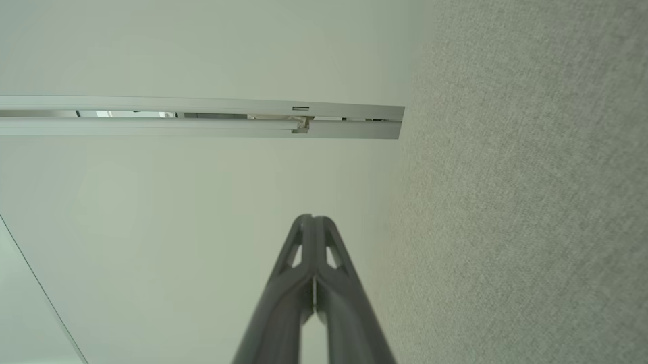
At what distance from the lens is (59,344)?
86.2cm

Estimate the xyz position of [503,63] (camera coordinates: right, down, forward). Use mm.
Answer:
(108, -71, 210)

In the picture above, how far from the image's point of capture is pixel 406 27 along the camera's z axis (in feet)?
2.065

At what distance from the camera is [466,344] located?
0.237m

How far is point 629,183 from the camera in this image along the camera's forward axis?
131mm

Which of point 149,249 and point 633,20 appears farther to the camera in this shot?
point 149,249

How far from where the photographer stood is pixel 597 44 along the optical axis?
0.480 feet

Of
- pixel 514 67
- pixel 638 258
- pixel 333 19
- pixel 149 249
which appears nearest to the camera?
pixel 638 258

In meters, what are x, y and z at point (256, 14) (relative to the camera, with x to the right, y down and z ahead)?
(-0.115, -0.289, 0.580)

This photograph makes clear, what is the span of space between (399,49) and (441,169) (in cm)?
43.2

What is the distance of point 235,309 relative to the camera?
0.867 metres

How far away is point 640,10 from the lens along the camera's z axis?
0.128m

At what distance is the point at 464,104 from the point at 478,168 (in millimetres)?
53

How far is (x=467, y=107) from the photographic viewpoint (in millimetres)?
248

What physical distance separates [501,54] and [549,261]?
0.125m

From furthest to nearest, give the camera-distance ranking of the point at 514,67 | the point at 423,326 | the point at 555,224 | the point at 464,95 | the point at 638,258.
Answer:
the point at 423,326 → the point at 464,95 → the point at 514,67 → the point at 555,224 → the point at 638,258

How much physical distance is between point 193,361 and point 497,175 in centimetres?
104.5

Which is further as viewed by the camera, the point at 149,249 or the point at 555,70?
the point at 149,249

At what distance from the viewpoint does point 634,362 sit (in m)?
0.126

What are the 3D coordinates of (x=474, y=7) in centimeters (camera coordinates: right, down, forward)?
(10.6, -12.4, 24.7)

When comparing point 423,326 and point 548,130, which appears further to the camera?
point 423,326

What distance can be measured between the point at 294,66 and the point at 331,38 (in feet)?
0.268

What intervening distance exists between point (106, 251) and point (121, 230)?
0.263 ft
